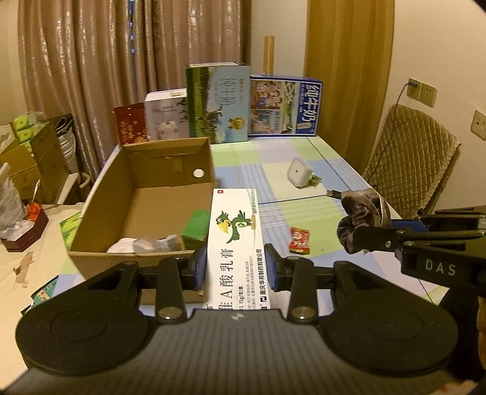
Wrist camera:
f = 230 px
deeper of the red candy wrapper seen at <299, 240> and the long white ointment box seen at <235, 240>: red candy wrapper
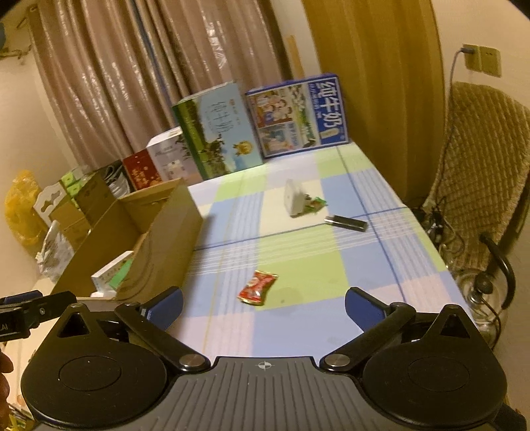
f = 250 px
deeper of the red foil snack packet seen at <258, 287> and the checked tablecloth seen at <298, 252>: checked tablecloth
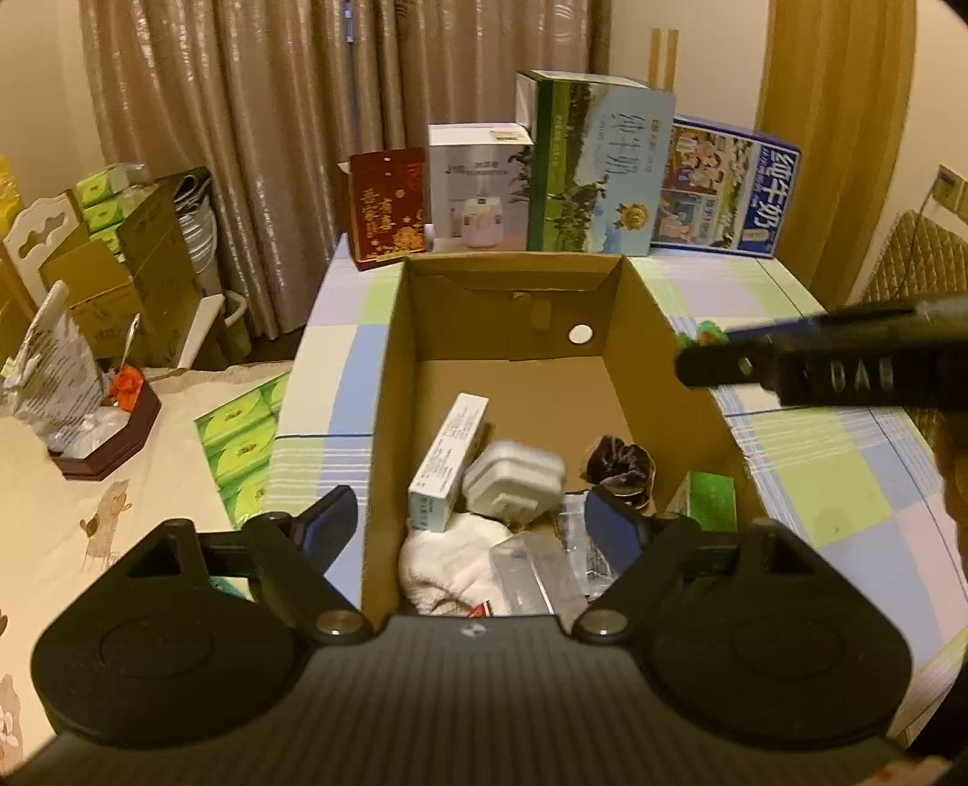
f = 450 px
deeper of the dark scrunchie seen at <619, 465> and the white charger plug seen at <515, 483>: dark scrunchie
